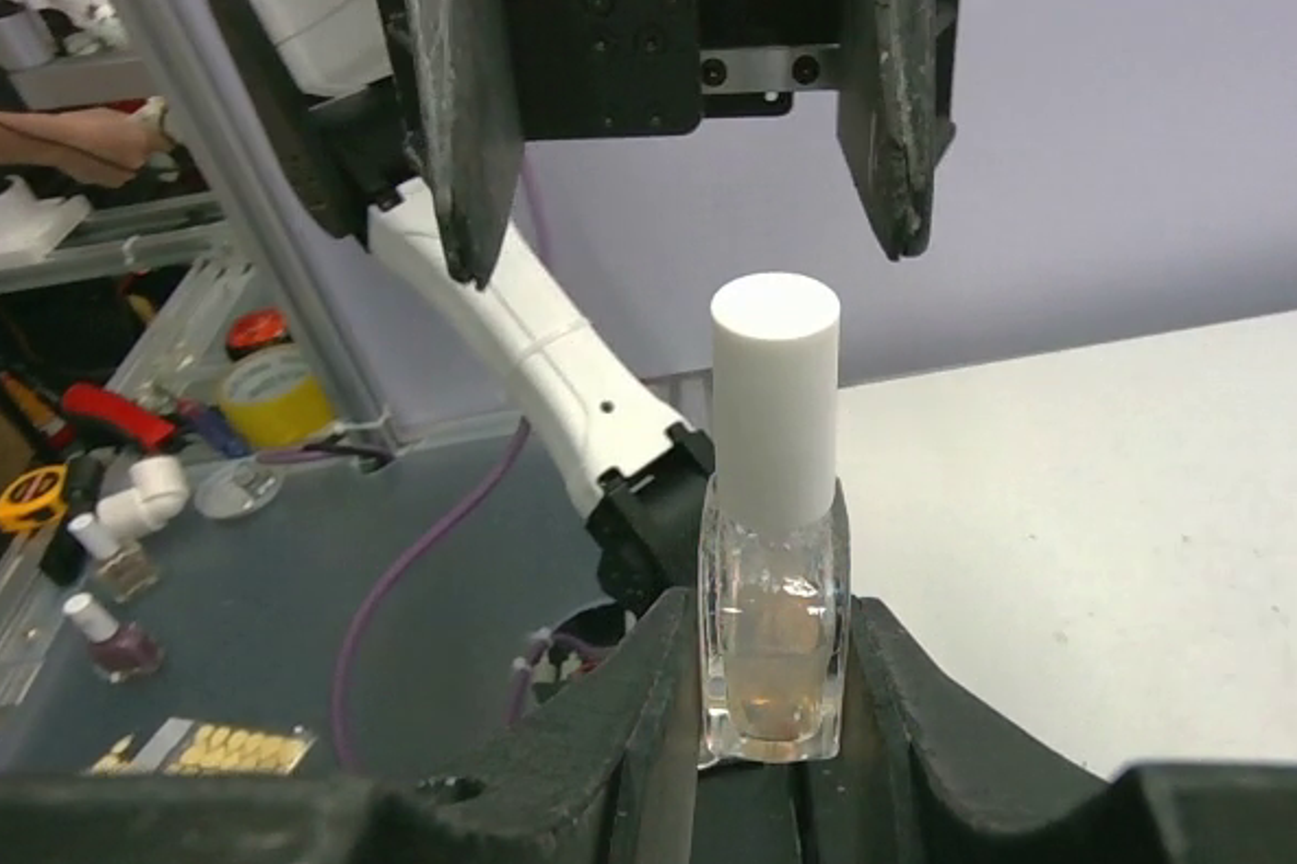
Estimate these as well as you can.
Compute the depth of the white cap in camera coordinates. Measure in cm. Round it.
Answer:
11 centimeters.
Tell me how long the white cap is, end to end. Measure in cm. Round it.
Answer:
3 centimeters.
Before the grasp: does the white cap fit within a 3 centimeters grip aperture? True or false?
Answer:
True.
